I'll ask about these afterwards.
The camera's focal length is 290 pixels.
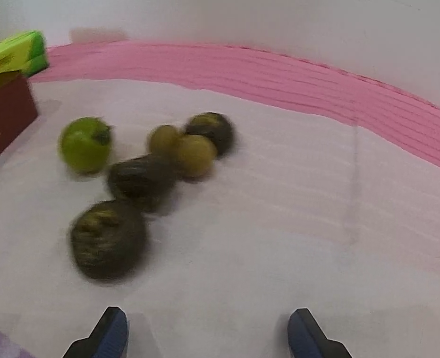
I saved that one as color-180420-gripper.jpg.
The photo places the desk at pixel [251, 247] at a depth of 5.7 inches.
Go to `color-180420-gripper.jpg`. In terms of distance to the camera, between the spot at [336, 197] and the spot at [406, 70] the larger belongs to the spot at [406, 70].
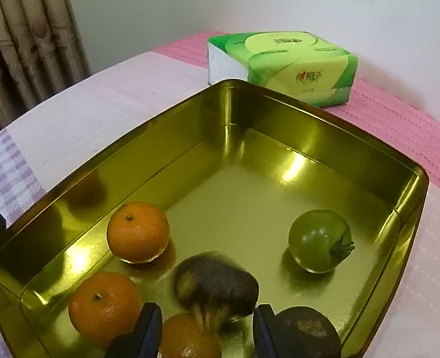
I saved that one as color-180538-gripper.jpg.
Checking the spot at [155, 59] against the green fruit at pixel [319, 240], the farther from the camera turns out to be the spot at [155, 59].
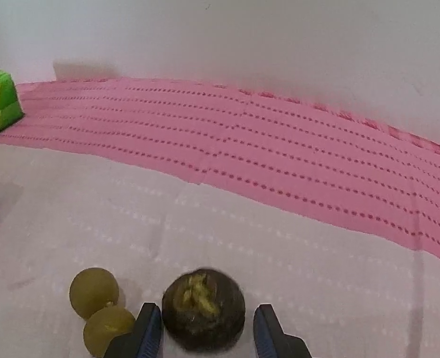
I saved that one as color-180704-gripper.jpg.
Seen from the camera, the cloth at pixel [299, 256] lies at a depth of 5.7 inches.
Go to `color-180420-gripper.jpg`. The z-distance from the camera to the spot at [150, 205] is 6.0 inches.
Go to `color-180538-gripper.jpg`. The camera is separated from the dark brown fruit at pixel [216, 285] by 4.4 inches.
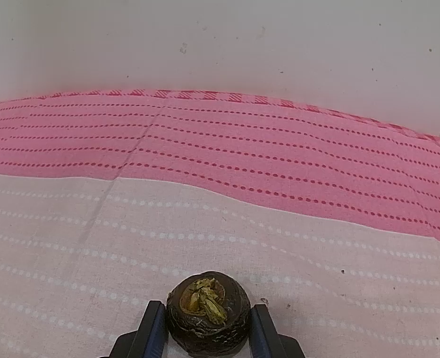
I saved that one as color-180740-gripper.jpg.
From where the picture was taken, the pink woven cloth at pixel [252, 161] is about 8.2 inches away.
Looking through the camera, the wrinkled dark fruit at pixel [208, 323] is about 3.9 inches away.
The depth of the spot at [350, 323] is 4.7 inches.
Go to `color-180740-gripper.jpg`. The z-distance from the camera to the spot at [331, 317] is 4.8 inches.
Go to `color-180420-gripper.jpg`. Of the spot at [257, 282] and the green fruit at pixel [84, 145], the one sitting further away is the green fruit at pixel [84, 145].
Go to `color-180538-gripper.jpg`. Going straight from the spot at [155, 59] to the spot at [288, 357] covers 16.8 inches.
